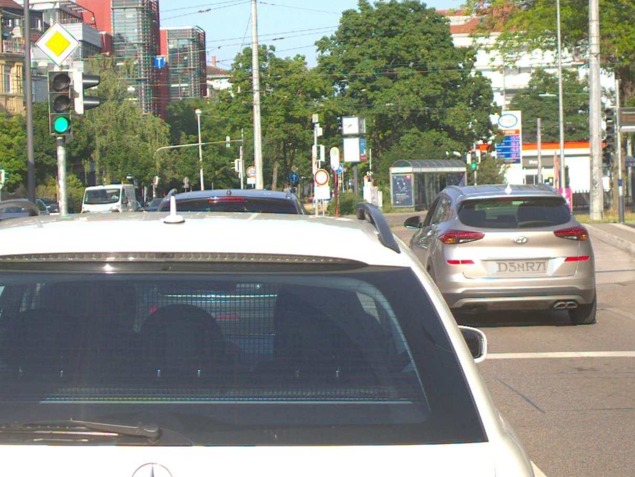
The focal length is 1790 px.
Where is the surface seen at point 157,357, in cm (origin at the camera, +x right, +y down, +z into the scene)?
(-33, 24, 363)

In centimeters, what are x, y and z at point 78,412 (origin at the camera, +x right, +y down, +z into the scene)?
(-47, 34, 352)

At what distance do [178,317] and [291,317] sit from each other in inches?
9.5

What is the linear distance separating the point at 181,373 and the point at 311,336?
28 cm

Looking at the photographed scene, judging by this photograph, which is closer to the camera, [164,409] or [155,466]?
[155,466]

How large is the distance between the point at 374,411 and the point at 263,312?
0.40m

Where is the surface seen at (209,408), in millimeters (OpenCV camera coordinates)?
(-219, 343, 3638)

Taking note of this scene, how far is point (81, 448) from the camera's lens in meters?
3.56

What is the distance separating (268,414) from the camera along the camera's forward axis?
11.9 ft

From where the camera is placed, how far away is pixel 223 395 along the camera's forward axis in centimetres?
374

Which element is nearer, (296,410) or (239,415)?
(239,415)

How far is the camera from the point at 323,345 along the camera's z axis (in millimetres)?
3723

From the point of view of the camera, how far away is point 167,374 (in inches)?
145

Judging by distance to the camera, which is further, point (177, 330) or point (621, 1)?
point (621, 1)

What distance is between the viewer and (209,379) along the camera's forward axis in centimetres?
367

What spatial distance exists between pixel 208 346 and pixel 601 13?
68551mm

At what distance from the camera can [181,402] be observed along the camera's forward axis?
371 cm

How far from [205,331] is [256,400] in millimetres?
251

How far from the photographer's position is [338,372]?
3712mm

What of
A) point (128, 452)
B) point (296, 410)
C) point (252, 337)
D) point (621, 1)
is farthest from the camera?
point (621, 1)

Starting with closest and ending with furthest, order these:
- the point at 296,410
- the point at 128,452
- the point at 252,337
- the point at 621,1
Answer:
the point at 128,452
the point at 252,337
the point at 296,410
the point at 621,1

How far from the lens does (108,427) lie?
11.5 feet

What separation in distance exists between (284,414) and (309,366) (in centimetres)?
20
